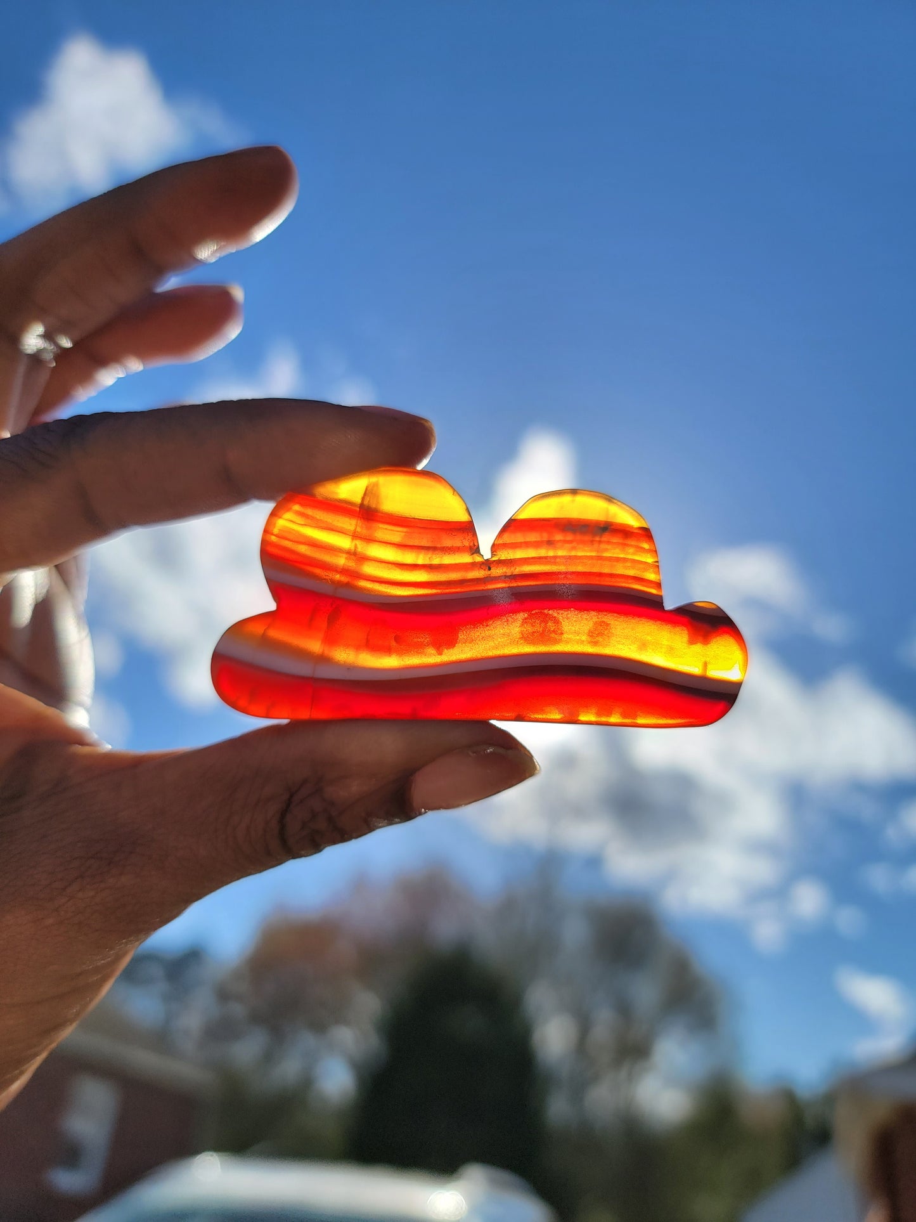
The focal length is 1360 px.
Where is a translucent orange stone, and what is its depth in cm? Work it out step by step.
Pixel: (473, 615)
Endpoints: (234, 626), (740, 637)
Span in pixels = √((740 − 234)² + (637 − 626)²) = 506 px
Actual span ≈ 7.1 cm
Depth = focal length × actual span / span in pixels = 1360 × 7.1 / 506 = 19.1 cm
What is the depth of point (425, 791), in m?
0.166
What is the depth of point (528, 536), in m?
0.193
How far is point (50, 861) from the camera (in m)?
0.176
